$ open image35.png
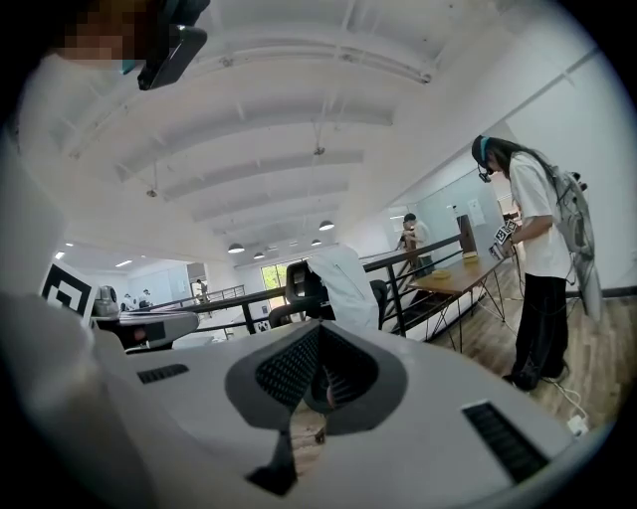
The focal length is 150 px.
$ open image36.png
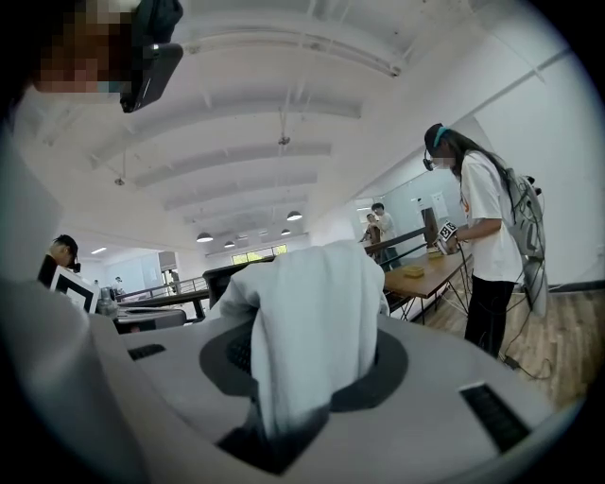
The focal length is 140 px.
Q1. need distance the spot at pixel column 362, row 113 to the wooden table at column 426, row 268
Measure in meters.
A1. 3.12

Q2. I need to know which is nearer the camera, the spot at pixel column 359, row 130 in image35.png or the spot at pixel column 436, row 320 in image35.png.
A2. spot at pixel column 436, row 320 in image35.png

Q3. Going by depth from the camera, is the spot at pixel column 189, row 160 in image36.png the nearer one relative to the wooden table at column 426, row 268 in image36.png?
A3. nope

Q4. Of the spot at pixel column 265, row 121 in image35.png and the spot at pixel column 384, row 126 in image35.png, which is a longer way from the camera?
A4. spot at pixel column 384, row 126 in image35.png

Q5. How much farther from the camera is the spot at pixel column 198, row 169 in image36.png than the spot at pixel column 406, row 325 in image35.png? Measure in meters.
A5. 1.58

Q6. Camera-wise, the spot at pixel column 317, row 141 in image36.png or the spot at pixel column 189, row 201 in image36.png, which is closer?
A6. spot at pixel column 317, row 141 in image36.png

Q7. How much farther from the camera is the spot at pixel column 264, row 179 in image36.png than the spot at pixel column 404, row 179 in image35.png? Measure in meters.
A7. 1.63

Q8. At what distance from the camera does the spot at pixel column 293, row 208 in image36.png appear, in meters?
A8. 6.63

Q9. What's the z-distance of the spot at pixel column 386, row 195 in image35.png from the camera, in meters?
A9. 3.51

